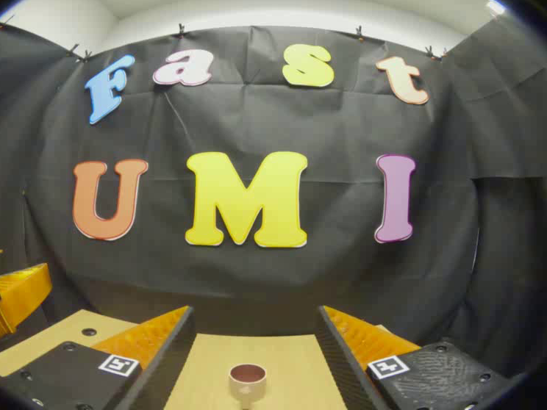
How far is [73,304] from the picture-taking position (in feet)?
1.859

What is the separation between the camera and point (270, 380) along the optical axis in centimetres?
39.9

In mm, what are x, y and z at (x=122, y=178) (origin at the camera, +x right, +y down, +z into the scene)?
(-466, -108, 649)

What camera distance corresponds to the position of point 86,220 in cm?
60.8

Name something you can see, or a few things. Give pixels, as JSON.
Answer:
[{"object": "table", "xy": [291, 409]}, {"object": "cup", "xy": [248, 383]}]

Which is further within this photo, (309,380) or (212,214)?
(212,214)

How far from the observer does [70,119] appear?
1.977 ft

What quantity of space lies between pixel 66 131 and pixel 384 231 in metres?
1.135

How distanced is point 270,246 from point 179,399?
1.645ft

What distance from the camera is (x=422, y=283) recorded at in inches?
26.33

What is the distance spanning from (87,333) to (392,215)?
1032mm

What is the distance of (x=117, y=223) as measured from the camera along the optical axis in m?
0.641

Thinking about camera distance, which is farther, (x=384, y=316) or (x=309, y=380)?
(x=384, y=316)

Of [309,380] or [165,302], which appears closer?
[309,380]

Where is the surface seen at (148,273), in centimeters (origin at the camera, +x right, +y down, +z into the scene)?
(-37.8, 23.2, 64.0)

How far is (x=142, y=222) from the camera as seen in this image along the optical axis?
648mm

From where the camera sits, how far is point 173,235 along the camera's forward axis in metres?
0.653

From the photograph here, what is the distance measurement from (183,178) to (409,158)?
694 mm
